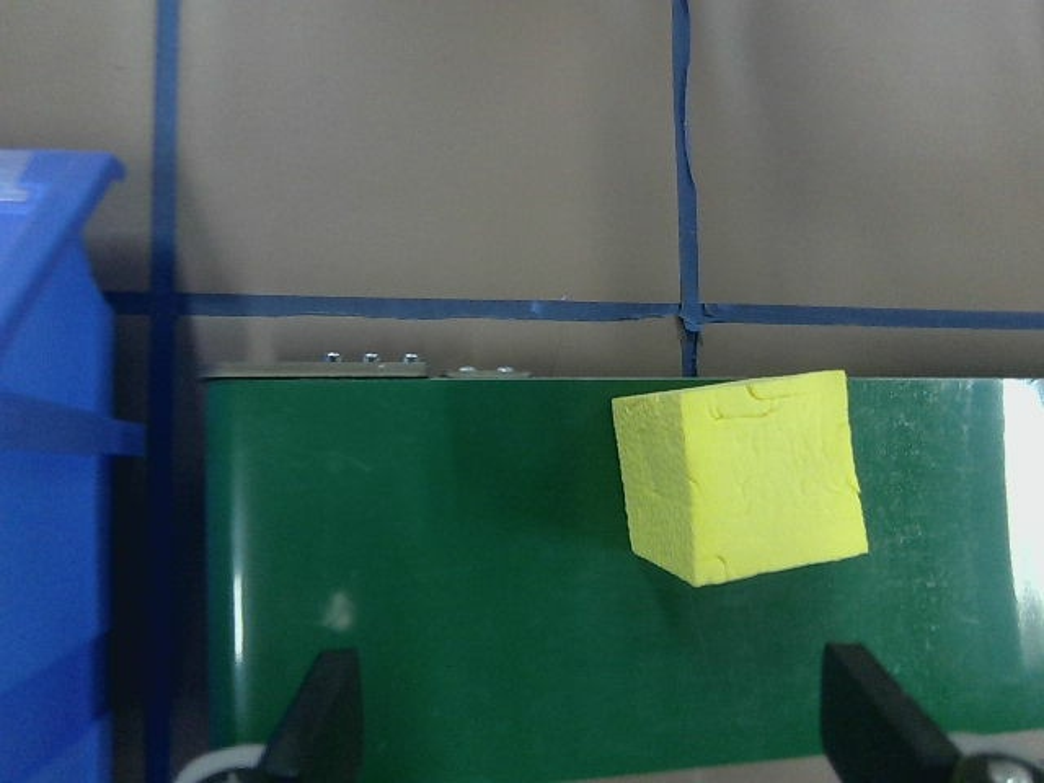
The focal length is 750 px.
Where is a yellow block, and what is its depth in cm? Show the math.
Position in the image: (741, 485)
Endpoints: (727, 384), (753, 573)
Span in the image = √((753 - 727)² + (573 - 384)²) = 191 px
Actual span ≈ 5.4 cm
Depth = focal length · actual span / span in the image = 750 · 5.4 / 191 = 21.2 cm
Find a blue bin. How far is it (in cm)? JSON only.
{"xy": [59, 431], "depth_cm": 24.3}
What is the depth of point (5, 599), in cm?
21.5
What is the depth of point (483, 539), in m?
0.274
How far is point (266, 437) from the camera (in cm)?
26.4
